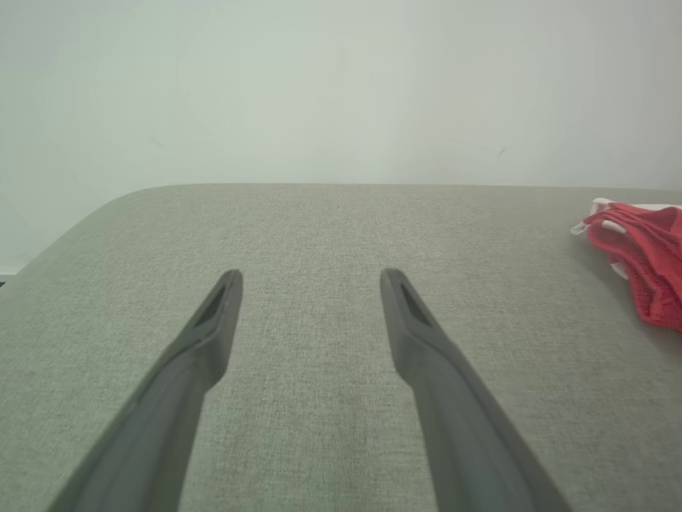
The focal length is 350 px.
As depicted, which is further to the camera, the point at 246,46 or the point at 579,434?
the point at 246,46

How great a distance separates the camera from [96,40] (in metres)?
0.497

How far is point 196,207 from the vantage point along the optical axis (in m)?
0.390

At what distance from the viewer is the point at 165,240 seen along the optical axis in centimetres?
32.4

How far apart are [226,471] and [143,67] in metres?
0.599

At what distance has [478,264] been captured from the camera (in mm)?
287

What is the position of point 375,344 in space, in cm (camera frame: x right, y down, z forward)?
(2.2, 5.7, 22.1)

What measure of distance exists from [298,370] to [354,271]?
10.0 centimetres

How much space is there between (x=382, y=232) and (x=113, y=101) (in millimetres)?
523

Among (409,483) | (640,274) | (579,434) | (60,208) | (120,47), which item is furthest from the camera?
(60,208)

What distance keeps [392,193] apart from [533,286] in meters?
0.196

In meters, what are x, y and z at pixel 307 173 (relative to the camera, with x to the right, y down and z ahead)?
(-0.060, -0.146, 0.612)

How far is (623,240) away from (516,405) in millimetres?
167

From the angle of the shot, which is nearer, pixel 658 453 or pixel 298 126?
pixel 658 453

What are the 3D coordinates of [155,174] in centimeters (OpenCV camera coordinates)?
(-33.9, -15.0, 60.4)

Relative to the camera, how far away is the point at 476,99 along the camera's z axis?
0.562 m

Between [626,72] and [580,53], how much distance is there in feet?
0.268

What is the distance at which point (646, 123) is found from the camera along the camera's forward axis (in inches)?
23.01

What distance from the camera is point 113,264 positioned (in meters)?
0.291

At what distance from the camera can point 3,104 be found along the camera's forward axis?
535 millimetres

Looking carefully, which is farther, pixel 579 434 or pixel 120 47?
pixel 120 47

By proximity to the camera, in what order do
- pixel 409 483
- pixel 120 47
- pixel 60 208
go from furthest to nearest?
pixel 60 208
pixel 120 47
pixel 409 483

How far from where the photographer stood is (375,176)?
2.035ft
